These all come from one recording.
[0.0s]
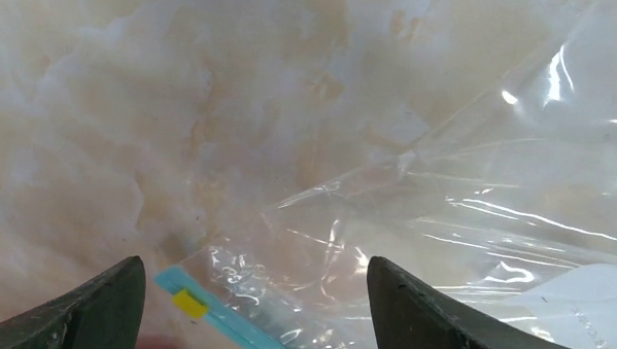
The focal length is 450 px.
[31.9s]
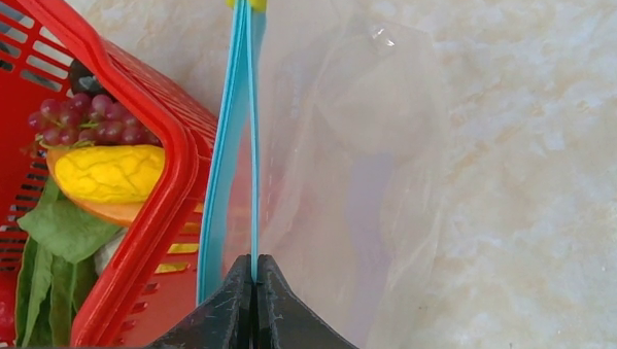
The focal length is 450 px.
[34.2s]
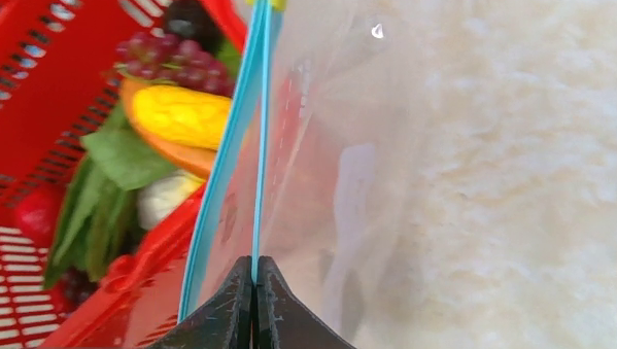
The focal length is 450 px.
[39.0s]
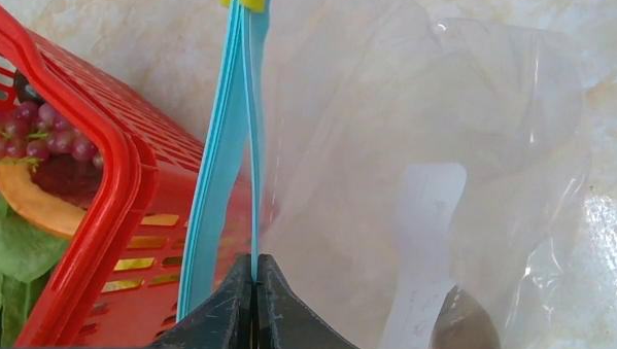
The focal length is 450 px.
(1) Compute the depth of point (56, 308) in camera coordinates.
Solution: The camera's distance to point (56, 308) comes out to 0.184 meters.
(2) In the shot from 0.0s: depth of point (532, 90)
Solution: Along the camera's viewing axis, point (532, 90) is 0.138 meters out.
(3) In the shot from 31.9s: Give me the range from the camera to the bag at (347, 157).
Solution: In camera coordinates, the bag at (347, 157) has a depth of 0.411 meters.
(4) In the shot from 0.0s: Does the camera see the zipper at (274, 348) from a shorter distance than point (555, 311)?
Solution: nope
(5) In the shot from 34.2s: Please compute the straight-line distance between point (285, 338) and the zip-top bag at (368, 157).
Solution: In the real scene, point (285, 338) and the zip-top bag at (368, 157) are separated by 0.345 meters, point to point.
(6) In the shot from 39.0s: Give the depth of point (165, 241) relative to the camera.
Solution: Point (165, 241) appears at a camera distance of 0.251 meters.
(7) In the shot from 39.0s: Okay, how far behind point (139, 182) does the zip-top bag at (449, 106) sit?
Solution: The zip-top bag at (449, 106) is more remote from the camera than point (139, 182) by 0.180 meters.
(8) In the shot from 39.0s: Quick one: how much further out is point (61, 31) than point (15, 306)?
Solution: Point (61, 31) is farther from the camera than point (15, 306) by 0.192 meters.
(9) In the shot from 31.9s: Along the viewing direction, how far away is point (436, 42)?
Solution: Measured from the camera, point (436, 42) is 0.403 meters away.
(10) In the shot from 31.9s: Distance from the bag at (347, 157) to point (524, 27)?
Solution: Straight-line distance, point (524, 27) to the bag at (347, 157): 0.173 meters.
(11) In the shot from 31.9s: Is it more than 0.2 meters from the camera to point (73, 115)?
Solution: yep
